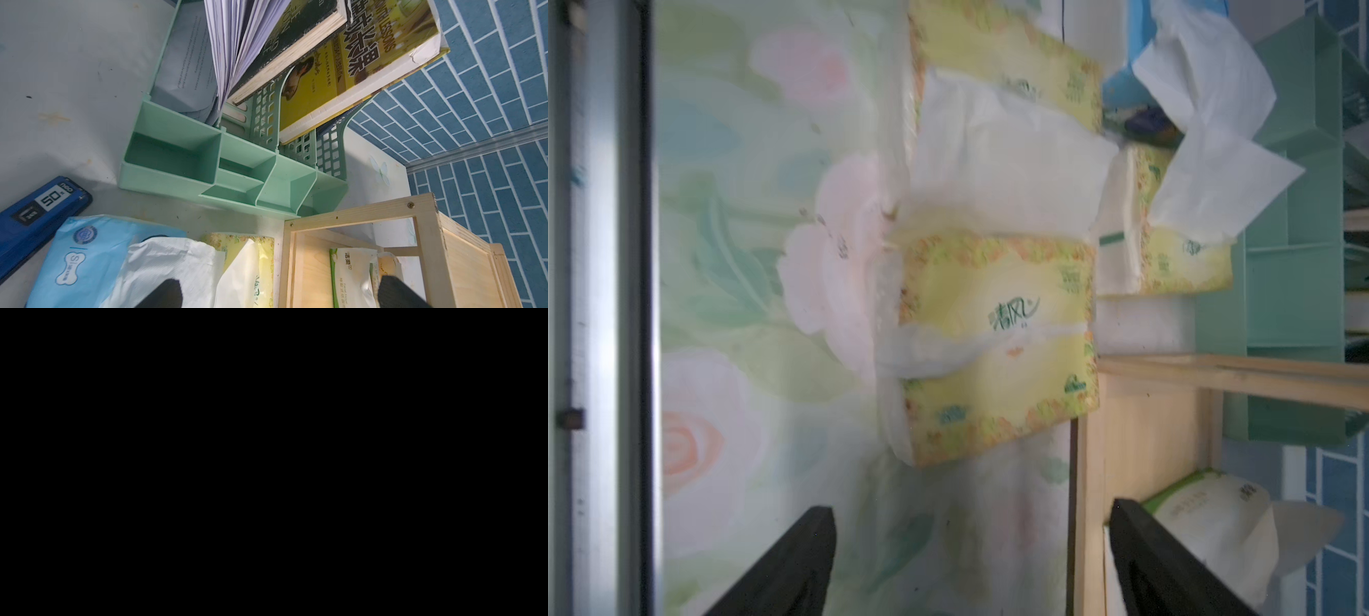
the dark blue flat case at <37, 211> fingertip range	22 cm
